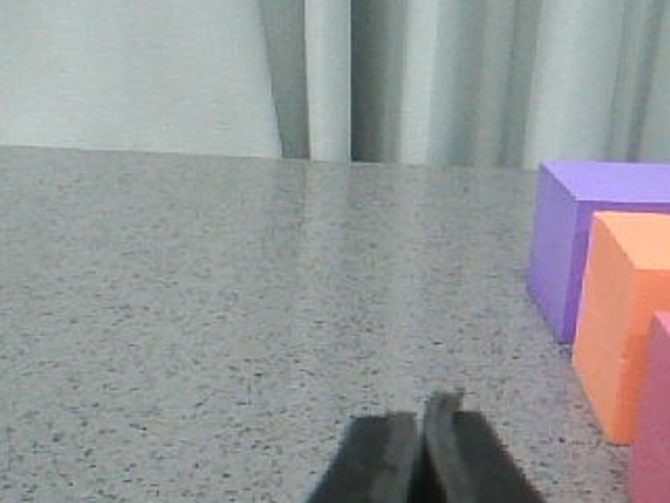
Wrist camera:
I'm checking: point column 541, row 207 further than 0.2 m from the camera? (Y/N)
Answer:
Y
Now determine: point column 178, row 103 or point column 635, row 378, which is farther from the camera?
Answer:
Point column 178, row 103
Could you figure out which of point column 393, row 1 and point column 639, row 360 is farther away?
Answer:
Point column 393, row 1
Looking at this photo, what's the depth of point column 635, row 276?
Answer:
0.307 m
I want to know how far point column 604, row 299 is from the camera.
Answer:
0.343 m
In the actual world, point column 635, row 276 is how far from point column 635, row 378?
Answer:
0.034 m
